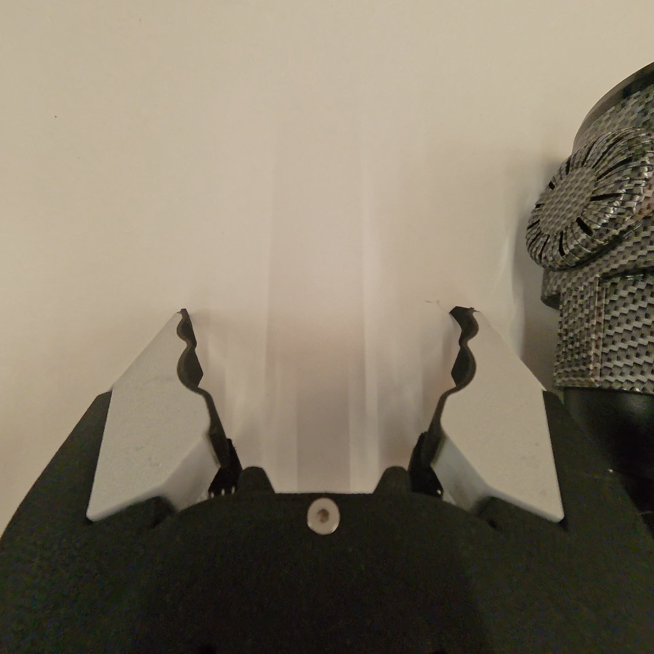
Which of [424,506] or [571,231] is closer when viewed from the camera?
[424,506]

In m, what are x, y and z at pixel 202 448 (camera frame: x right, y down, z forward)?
(-0.030, 0.029, 0.065)

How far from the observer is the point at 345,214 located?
153 mm

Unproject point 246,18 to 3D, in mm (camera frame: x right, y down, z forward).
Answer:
(-52, -200, 178)

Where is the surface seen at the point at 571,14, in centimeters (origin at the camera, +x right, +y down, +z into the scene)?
(15.5, -19.8, 17.4)

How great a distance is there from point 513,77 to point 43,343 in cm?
30.6

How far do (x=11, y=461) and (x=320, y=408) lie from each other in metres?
0.150

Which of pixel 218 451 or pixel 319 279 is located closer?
pixel 218 451

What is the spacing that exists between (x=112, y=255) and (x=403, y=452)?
0.604 feet

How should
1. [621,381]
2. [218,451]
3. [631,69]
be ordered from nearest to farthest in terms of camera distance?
[218,451]
[621,381]
[631,69]

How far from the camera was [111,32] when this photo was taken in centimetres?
17.6

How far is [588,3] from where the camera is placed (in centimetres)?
17.5

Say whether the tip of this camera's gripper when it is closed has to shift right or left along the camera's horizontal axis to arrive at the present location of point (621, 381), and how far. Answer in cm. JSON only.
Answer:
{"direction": "right", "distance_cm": 9.9}

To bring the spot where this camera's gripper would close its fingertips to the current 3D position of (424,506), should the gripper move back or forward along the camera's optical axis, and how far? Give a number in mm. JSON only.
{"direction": "back", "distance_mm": 101}

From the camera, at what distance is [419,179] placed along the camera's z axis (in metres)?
0.156

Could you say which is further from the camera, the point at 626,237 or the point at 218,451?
the point at 626,237

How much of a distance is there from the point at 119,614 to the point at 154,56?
0.262 m

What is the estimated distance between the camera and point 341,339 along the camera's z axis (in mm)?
141

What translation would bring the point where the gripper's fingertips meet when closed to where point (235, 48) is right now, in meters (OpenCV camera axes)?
(-0.058, -0.162, 0.021)

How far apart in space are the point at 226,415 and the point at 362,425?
0.067m

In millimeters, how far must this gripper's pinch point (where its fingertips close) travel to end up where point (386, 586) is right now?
124

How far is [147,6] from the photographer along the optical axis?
0.590 feet

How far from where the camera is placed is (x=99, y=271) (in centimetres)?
14.8

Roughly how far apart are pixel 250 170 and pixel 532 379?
16.9cm

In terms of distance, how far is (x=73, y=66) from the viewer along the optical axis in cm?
17.2

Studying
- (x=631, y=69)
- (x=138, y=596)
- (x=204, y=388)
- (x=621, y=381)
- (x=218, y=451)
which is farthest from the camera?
(x=631, y=69)

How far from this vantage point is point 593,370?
0.327ft
